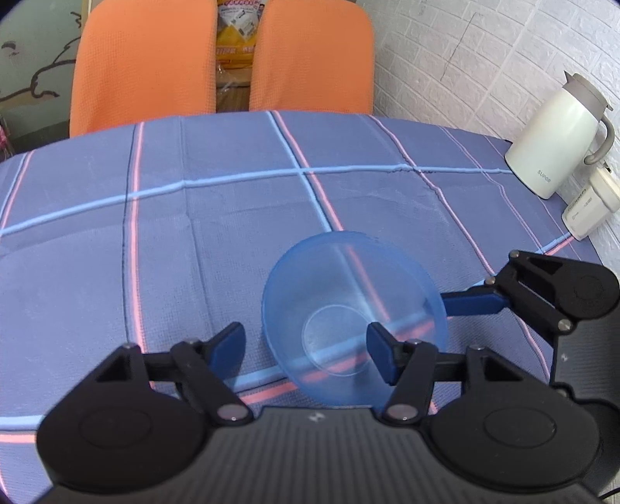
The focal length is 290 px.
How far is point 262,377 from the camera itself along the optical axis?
151 millimetres

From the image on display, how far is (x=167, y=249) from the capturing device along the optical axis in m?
0.18

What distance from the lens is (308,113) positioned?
33.2 cm

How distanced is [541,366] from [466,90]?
2.379 feet

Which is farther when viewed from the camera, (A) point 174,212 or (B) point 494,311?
(A) point 174,212

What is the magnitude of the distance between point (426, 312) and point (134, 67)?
0.72 meters

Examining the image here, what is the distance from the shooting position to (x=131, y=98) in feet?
1.59

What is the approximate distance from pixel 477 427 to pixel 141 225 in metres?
0.22

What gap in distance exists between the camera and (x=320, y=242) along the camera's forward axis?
152 mm

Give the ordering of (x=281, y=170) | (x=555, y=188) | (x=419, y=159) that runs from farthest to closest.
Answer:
(x=555, y=188)
(x=419, y=159)
(x=281, y=170)

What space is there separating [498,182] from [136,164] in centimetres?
49.1

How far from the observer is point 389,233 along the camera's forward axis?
244 millimetres

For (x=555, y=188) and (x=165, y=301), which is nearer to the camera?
(x=165, y=301)

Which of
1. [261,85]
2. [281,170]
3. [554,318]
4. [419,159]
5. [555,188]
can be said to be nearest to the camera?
[554,318]

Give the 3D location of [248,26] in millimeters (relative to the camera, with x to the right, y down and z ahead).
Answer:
(-252, -812, 750)

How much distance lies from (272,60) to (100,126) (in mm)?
458

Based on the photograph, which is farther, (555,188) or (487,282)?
(555,188)

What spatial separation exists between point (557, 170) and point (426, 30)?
619 millimetres

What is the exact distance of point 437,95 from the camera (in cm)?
71.5

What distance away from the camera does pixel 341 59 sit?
67.6cm

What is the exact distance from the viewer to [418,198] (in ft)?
0.95

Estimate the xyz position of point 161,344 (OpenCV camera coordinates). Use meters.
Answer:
(-0.091, 0.050, 0.143)

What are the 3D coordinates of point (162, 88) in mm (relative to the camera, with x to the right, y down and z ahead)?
(-359, -383, 502)
